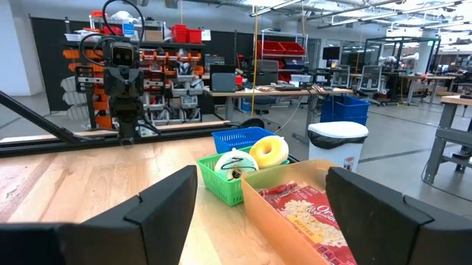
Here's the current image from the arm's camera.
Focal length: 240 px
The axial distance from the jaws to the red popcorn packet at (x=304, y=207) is 20.4 centimeters.
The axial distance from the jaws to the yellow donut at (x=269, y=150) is 34.6 centimeters.
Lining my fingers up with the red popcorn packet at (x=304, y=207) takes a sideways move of 9.1 centimeters right.
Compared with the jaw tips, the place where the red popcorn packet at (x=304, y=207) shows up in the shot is lower.
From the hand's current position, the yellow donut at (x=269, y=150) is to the right.
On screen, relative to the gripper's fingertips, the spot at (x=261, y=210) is lower.
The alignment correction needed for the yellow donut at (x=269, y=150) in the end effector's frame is 5.4 centimeters right and 14.6 centimeters down.
